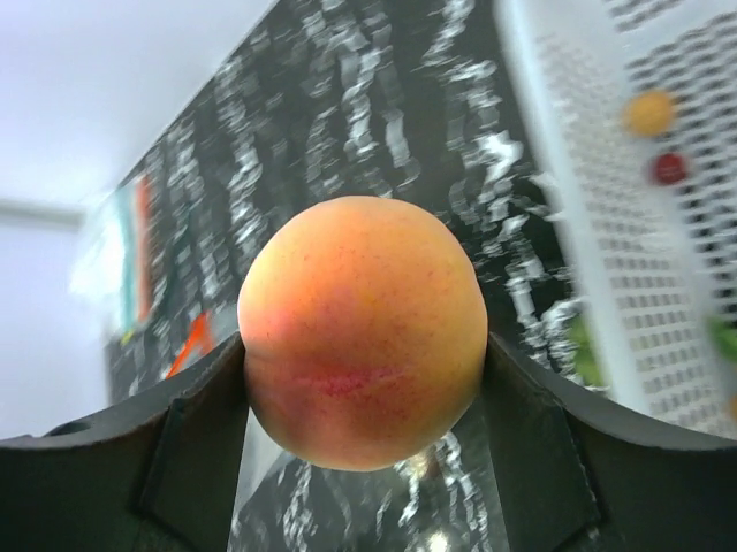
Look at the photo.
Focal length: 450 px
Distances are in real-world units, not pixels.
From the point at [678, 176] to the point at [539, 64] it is 11.8 cm.
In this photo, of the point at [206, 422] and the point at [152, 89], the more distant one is the point at [152, 89].
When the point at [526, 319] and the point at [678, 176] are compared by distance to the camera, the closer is the point at [678, 176].
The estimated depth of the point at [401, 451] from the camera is 11.7 cm.
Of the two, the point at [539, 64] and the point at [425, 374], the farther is the point at [539, 64].
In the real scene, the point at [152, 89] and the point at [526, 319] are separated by 65.6 cm, point to point.
